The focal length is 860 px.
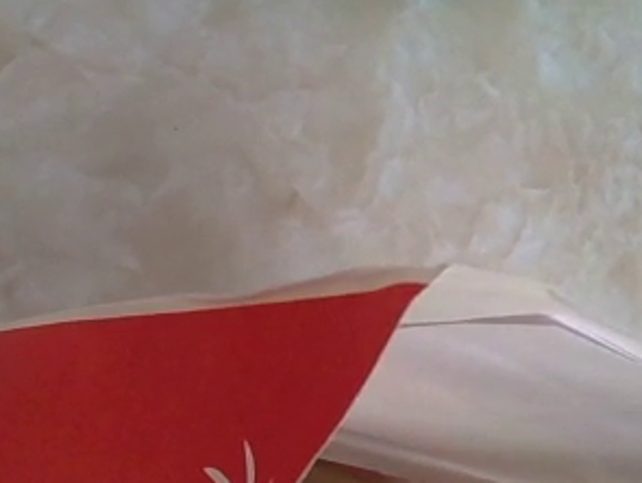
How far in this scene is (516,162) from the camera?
19.02 inches

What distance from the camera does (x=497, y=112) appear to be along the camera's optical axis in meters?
0.477

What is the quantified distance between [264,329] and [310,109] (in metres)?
0.309

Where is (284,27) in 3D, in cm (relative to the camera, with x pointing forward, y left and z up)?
(39.8, 1.8, 9.6)

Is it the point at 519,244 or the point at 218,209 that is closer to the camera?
the point at 218,209

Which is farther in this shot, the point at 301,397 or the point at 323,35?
the point at 323,35

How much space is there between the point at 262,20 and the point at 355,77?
56mm

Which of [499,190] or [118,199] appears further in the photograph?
[499,190]

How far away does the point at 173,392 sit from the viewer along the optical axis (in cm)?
11.0

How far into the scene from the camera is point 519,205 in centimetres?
48.0

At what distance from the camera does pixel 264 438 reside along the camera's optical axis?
92mm

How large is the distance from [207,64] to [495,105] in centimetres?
17.4

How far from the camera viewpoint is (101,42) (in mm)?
343

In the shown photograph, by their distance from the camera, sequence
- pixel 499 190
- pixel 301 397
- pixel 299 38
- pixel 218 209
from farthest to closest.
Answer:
pixel 499 190 → pixel 299 38 → pixel 218 209 → pixel 301 397

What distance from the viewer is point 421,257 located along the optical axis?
0.435 metres

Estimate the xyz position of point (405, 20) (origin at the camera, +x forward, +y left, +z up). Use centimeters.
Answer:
(44.3, -4.1, 10.8)

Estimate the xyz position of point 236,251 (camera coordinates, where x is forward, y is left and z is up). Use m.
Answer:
(0.372, 0.037, -0.005)

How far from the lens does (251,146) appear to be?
0.381m

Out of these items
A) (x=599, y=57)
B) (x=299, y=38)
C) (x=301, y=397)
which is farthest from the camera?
(x=599, y=57)

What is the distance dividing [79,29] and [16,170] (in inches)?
2.52

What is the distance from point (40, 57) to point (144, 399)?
245 mm

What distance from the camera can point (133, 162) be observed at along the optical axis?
1.137 feet

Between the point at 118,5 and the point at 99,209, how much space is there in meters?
0.085
